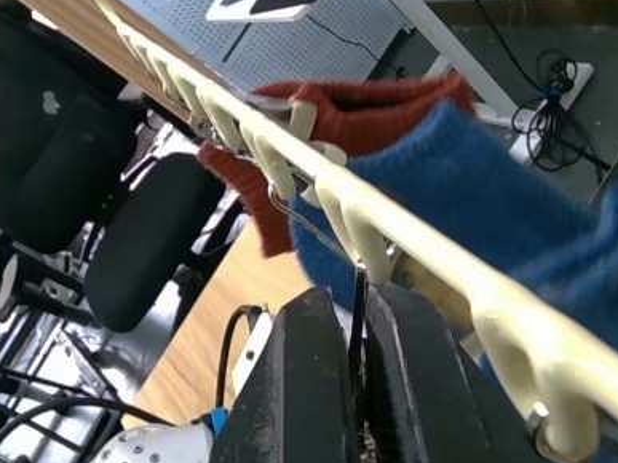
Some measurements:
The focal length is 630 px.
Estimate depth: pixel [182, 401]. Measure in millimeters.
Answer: Close to 641 mm.
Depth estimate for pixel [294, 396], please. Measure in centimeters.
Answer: Roughly 7.0 cm.
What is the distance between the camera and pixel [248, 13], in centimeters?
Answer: 121.1 cm or so.
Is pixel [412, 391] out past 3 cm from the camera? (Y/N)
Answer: Y
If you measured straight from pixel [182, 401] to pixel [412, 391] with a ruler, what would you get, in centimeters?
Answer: Close to 61.0 cm.
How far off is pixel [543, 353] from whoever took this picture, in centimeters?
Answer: I'd estimate 7.1 cm.
